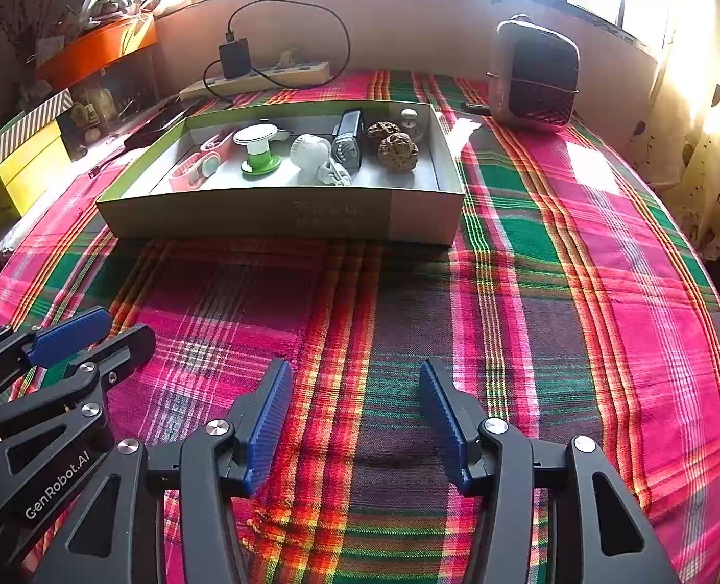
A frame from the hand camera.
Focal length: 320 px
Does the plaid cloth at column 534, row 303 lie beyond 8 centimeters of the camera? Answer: yes
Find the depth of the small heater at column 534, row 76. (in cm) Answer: From the lens, the small heater at column 534, row 76 is about 24 centimeters away.
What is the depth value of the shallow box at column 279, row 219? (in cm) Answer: The shallow box at column 279, row 219 appears at a camera distance of 16 centimeters.
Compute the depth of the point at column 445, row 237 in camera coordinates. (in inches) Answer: The camera is separated from the point at column 445, row 237 by 7 inches.
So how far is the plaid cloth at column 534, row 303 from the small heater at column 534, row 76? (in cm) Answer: The actual distance between the plaid cloth at column 534, row 303 and the small heater at column 534, row 76 is close to 27 centimeters.
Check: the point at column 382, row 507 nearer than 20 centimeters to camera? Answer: yes
